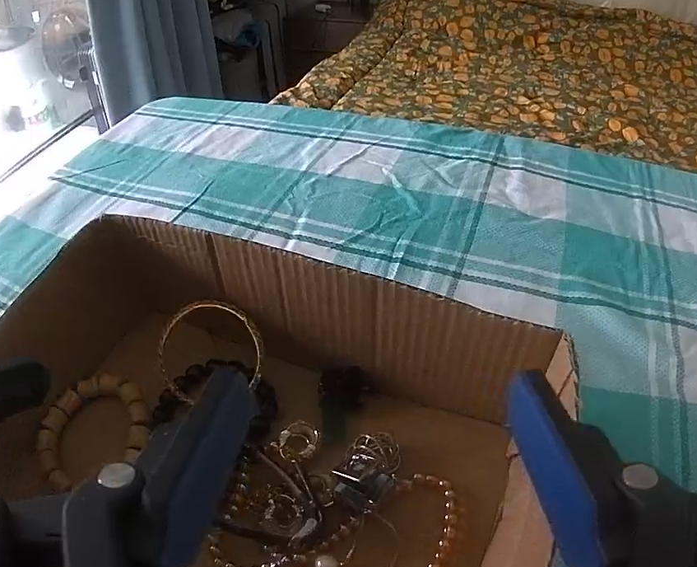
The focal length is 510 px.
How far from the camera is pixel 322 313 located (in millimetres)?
274

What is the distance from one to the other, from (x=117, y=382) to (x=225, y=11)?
2011 millimetres

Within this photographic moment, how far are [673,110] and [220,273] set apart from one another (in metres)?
1.522

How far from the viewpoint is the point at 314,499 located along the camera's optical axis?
9.18 inches

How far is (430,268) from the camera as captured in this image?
0.388 m

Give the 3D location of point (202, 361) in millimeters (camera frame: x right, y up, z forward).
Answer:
(-96, -52, 324)

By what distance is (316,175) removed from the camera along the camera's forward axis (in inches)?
19.23

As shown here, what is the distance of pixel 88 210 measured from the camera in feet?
1.541

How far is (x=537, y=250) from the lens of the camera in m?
0.398

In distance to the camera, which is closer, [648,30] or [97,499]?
[97,499]

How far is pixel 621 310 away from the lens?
13.48 inches

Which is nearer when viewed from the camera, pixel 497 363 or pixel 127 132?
pixel 497 363

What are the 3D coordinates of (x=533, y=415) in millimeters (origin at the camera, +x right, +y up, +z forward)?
(39, -29, 100)

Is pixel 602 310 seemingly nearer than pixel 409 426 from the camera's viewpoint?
No

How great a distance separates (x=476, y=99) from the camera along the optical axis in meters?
1.297

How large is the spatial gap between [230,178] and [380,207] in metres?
0.159

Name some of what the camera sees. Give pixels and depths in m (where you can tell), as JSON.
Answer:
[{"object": "gold bangle", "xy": [209, 304]}, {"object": "open cardboard box", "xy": [352, 287], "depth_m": 0.251}, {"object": "wooden bead bracelet", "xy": [57, 420]}, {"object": "gold bead necklace", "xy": [448, 510]}]

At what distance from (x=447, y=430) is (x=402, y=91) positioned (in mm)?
1242
